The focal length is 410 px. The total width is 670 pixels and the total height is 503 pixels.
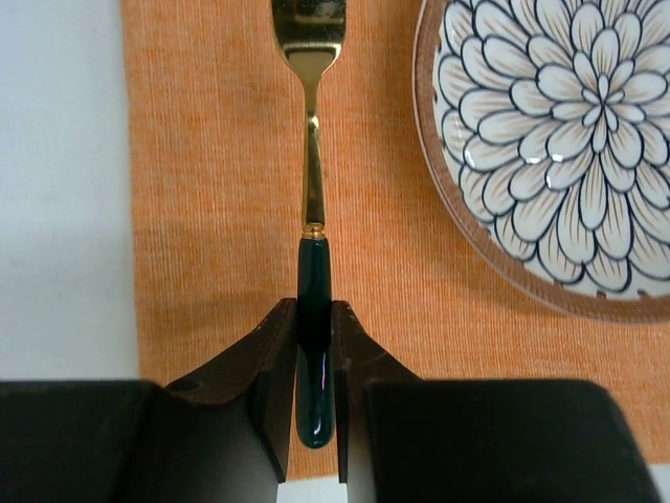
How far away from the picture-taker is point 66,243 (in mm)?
197

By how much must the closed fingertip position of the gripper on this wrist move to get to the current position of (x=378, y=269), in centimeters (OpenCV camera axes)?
(2.6, -1.0, 5.3)

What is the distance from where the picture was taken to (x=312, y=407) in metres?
0.150

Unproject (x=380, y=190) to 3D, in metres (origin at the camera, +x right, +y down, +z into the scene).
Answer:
(0.021, -0.033, 0.199)

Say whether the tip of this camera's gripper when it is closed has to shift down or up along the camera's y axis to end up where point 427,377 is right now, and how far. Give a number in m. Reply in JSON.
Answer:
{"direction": "down", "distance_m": 0.044}

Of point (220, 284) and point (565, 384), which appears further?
point (220, 284)

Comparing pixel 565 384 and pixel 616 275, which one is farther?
pixel 616 275

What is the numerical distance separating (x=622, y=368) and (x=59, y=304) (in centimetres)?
28.7

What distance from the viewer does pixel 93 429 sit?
0.031 meters

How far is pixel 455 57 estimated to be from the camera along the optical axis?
0.588 ft

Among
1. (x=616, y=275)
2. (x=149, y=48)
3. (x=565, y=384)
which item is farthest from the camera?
(x=616, y=275)

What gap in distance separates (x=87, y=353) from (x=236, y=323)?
8.1 centimetres

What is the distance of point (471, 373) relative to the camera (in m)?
0.207

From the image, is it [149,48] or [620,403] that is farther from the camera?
[620,403]

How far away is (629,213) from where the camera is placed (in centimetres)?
20.2

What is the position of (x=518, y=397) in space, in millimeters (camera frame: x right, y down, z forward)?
(15, 11, 33)

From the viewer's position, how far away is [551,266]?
0.614 ft

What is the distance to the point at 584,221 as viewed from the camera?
0.200m

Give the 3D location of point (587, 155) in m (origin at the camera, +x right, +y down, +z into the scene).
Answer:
(0.122, -0.050, 0.198)

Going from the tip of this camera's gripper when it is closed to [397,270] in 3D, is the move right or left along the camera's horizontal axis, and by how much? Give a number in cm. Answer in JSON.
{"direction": "right", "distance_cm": 3.5}

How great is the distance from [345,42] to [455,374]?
0.558ft

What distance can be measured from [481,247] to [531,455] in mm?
150

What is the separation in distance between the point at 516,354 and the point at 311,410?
118 millimetres

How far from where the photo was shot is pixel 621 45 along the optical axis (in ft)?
0.637

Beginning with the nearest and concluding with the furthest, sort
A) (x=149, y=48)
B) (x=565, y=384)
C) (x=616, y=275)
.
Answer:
(x=565, y=384) → (x=149, y=48) → (x=616, y=275)

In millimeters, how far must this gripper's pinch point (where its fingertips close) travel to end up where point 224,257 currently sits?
63

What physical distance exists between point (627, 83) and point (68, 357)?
306 millimetres
